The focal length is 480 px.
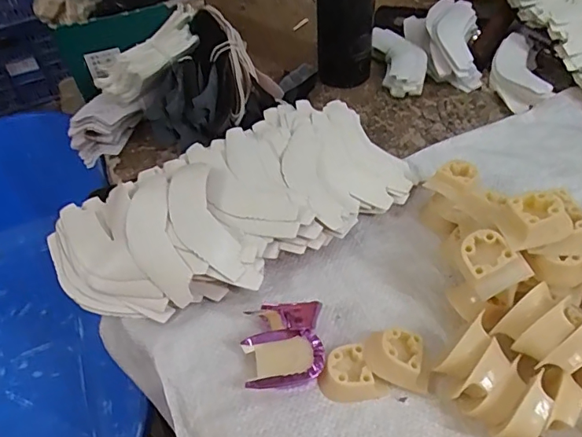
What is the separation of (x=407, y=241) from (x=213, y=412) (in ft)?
0.698

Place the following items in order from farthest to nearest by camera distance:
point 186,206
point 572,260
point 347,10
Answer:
point 347,10
point 186,206
point 572,260

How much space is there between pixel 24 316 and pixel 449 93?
63.8 centimetres

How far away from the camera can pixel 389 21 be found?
2.281ft

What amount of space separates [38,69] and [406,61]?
1.603m

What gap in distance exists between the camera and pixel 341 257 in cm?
40.5

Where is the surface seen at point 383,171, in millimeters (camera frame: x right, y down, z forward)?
(84, -43, 436)

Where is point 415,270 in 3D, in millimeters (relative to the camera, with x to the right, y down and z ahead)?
(103, 43, 395)

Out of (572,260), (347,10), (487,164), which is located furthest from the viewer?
(347,10)

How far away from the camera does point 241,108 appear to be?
515mm

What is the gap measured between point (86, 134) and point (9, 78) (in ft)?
4.732

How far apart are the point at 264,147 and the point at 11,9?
1479 millimetres

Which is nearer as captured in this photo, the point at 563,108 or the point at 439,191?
the point at 439,191

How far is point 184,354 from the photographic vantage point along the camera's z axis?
0.354m

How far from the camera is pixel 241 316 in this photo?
1.211ft

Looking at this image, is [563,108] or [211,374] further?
[563,108]

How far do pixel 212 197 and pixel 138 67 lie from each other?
0.207 metres

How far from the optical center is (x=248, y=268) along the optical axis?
37.3cm

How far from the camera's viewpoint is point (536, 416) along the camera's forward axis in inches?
10.79

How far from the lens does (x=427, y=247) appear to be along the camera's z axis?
0.412 metres

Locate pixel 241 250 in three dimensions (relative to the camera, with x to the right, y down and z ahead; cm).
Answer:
(-3.9, 2.5, 37.6)

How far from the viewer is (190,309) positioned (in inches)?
14.82
